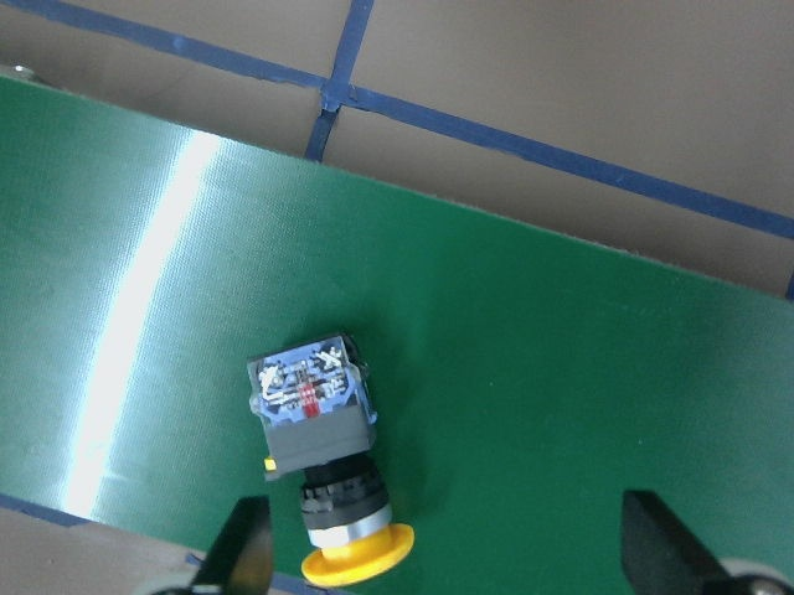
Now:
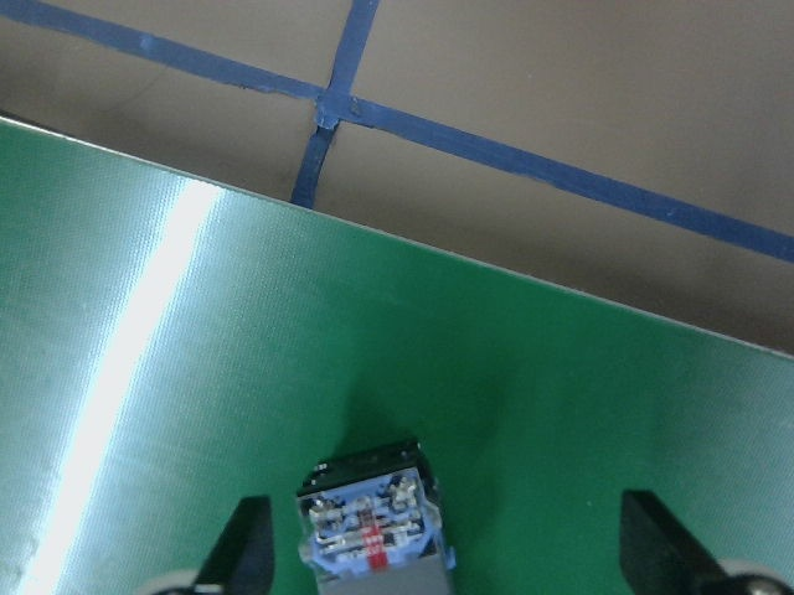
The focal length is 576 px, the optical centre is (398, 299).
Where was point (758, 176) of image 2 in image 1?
[690, 147]
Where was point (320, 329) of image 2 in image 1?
[329, 258]
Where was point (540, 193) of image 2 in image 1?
[509, 164]
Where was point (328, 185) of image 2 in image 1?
[331, 159]
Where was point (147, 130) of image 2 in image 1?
[178, 115]
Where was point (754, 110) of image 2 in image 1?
[685, 93]
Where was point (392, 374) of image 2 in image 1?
[387, 294]
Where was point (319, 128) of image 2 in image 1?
[323, 111]
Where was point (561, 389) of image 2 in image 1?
[522, 304]
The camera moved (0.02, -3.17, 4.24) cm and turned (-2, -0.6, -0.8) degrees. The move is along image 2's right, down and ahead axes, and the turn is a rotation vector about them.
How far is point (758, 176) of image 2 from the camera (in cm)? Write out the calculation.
Same point in image 1: (690, 147)
Lens distortion: small
Corrected for the turn = (690, 147) rotated by (2, 0.6, 0.8) degrees = (703, 129)
Disparity in x = 703 − 758 = -55 px
Pixels from centre = 703 − 398 = 305 px
Depth = (focal length × move right − pixels from centre × move ahead) ÷ disparity = (576 × 0.02 − 305 × 4.24) ÷ (-55) = (11.52 − 1293.2) ÷ (-55) = -1281.68 ÷ (-55) = 23.3 cm
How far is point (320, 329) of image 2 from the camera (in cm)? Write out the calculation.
Same point in image 1: (329, 258)
Lens distortion: small
Corrected for the turn = (329, 258) rotated by (2, 0.6, 0.8) degrees = (336, 237)
Disparity in y = 237 − 329 = -92 px
Pixels from centre = 237 − 299 = -62 px
Depth = (focal length × move down − pixels from centre × move ahead) ÷ disparity = (576 × (-3.17) − (-62) × 4.24) ÷ (-92) = (-1825.92 − (-262.88)) ÷ (-92) = -1563.04 ÷ (-92) = 17.0 cm
